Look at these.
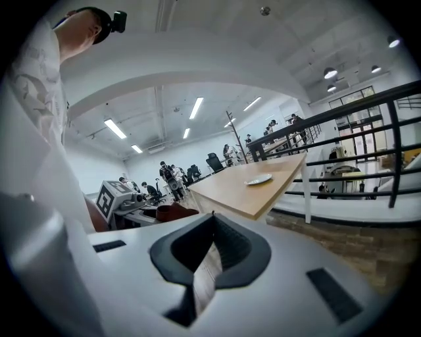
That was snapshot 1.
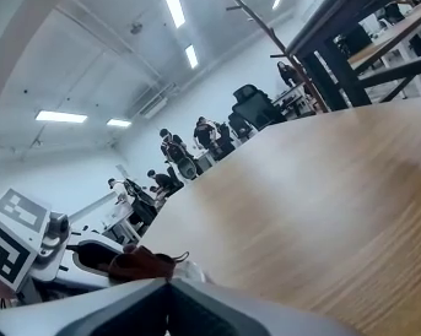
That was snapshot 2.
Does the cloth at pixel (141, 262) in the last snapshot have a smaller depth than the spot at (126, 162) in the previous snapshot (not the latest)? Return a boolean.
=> true
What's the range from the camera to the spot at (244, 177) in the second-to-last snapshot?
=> 0.81 m
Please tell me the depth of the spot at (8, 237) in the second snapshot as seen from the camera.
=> 0.09 m
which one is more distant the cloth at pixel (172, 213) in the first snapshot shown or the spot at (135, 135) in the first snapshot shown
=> the spot at (135, 135) in the first snapshot shown
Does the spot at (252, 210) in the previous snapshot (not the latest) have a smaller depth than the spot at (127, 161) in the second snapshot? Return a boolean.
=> true
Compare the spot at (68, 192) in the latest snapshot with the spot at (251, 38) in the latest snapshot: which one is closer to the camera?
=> the spot at (68, 192) in the latest snapshot
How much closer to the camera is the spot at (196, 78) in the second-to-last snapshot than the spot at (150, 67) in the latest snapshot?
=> 3.35 m
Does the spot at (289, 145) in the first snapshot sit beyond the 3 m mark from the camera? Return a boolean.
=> false
